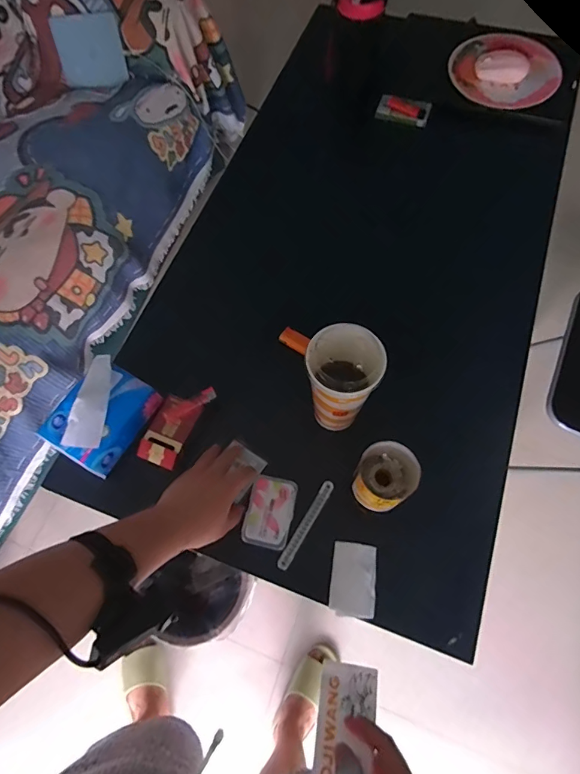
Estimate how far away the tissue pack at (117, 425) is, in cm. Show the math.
Edges: (130, 374), (68, 458)
Physical size ≈ 14.3 cm
Apparent size = √((130 − 68)² + (458 − 374)²) = 104 px
Focal length ≈ 430 px
Distance from the camera = focal length × physical size ÷ apparent size = 430 × 14.3 ÷ 104 = 59.1 cm
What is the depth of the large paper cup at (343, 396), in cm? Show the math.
Edges: (341, 322), (341, 431)
Physical size ≈ 13.4 cm
Apparent size = 431 − 322 = 109 px
Distance from the camera = focal length × physical size ÷ apparent size = 430 × 13.4 ÷ 109 = 52.9 cm
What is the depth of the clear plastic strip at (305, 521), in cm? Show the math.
Edges: (331, 482), (279, 569)
Physical size ≈ 13.4 cm
Apparent size = √((331 − 279)² + (569 − 482)²) = 101 px
Distance from the camera = focal length × physical size ÷ apparent size = 430 × 13.4 ÷ 101 = 57.0 cm
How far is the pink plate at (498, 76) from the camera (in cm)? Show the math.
Edges: (447, 72), (563, 72)
Physical size ≈ 22.7 cm
Apparent size = 563 − 447 = 116 px
Distance from the camera = focal length × physical size ÷ apparent size = 430 × 22.7 ÷ 116 = 84.1 cm
